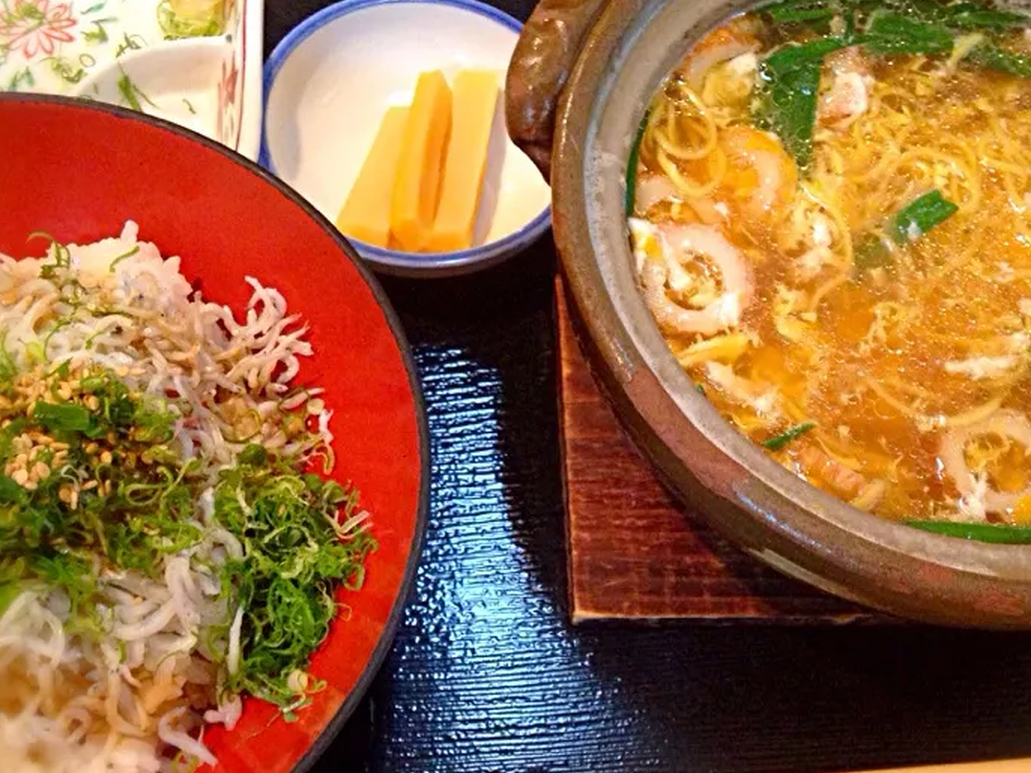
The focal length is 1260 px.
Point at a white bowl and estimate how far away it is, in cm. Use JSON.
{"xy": [376, 80], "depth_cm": 39.2}
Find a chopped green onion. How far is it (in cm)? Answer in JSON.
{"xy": [1001, 533], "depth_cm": 28.3}
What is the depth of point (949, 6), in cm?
33.2
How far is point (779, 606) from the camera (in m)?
0.298
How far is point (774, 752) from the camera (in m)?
0.314
